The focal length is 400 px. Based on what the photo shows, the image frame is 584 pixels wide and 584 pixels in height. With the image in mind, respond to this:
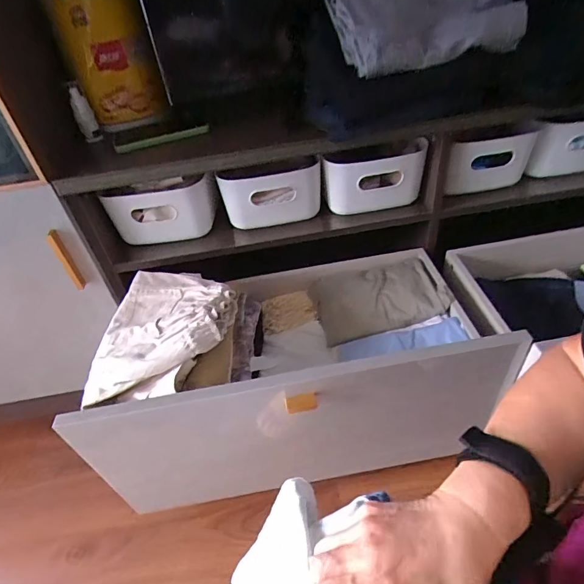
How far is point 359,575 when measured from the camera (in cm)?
24.5

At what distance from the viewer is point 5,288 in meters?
0.77

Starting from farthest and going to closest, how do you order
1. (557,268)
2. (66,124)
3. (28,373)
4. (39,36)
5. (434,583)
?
(28,373) > (557,268) > (66,124) > (39,36) > (434,583)

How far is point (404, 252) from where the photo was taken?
0.81 m

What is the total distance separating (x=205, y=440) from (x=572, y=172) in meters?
0.82

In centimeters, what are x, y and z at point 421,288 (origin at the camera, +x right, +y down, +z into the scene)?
(23.9, -0.6, 74.2)

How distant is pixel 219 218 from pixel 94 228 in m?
0.23

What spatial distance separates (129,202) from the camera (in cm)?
73.2

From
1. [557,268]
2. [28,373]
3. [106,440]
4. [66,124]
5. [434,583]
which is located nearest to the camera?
[434,583]

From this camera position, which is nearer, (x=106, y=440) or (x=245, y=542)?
(x=106, y=440)

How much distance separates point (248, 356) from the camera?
669 millimetres

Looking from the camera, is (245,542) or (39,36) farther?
(245,542)

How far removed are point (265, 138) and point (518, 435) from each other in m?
0.63

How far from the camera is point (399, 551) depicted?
0.25 metres

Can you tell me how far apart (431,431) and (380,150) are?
47.3 centimetres

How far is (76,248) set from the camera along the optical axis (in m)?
0.72

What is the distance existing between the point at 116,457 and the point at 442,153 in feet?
2.27

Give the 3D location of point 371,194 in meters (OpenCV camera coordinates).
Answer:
(0.150, -0.182, 0.755)

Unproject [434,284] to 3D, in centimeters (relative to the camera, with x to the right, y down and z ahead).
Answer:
(26.2, -1.5, 74.4)

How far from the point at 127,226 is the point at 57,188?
14.8cm

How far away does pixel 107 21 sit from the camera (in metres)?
0.69

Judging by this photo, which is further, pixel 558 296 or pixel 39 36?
pixel 558 296

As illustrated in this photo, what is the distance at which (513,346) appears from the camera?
544mm
